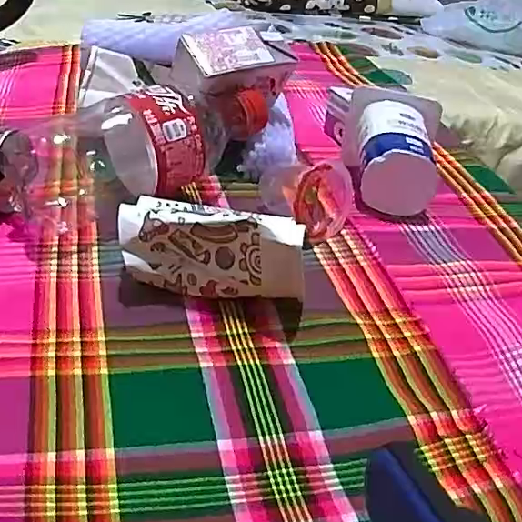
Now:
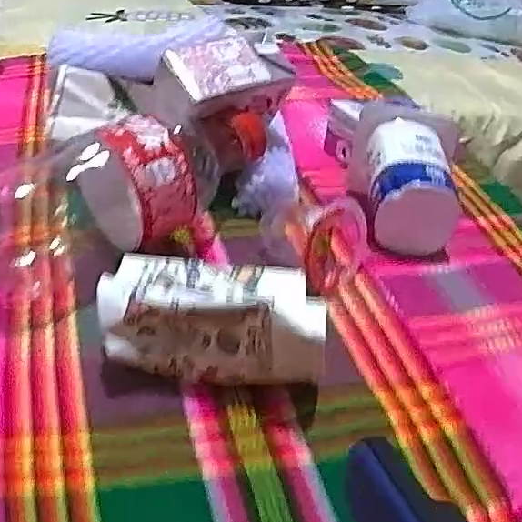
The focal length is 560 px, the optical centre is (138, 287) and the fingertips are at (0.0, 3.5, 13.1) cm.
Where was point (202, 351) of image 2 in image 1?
[203, 267]
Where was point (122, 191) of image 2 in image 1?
[141, 147]
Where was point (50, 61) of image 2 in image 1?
[81, 47]
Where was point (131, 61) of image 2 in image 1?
[153, 45]
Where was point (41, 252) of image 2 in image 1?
[69, 199]
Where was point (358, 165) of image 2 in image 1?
[351, 142]
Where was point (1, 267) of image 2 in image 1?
[35, 208]
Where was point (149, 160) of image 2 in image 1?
[165, 119]
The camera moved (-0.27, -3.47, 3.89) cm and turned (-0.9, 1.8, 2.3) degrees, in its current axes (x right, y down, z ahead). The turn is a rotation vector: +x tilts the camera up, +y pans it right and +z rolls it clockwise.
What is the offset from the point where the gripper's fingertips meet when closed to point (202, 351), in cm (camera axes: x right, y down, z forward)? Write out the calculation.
Match in image 1: (203, 267)
Lens distortion: small
With the camera's turn undone = (203, 267) rotated by (0.9, -1.8, -2.3) degrees = (184, 256)
Disparity in y = 256 − 351 = -95 px
Pixels from centre = 256 − 287 = -31 px
Depth = (focal length × move down − pixels from centre × move ahead) / disparity = (560 × (-3.47) − (-31) × 3.89) / (-95) = (-1943.2 − (-120.59)) / (-95) = -1822.61 / (-95) = 19.2 cm
Right of the camera = (x − centre x) × depth / focal length = (202 − 138) × 19.2 / 560 = 2.2 cm
Down from the camera = (y − centre y) × depth / focal length = (351 − 287) × 19.2 / 560 = 2.2 cm
From the fingertips = (right, down, depth) − fingertips = (2.2, 2.2, 19.2) − (0.0, 3.5, 13.1) = (2.2, -1.3, 6.1) cm
Would closing now pinch that exact spot? no
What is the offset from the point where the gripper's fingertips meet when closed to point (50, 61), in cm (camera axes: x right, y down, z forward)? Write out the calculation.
Match in image 1: (81, 47)
Lens distortion: too large to triangulate
Depth ≈ 30.5 cm
Right of the camera ≈ -5.1 cm
Down from the camera ≈ -13.2 cm
From the fingertips = (right, down, depth) − fingertips = (-5.1, -13.2, 30.5) − (0.0, 3.5, 13.1) = (-5.1, -16.7, 17.4) cm
Would closing now pinch that exact spot? no
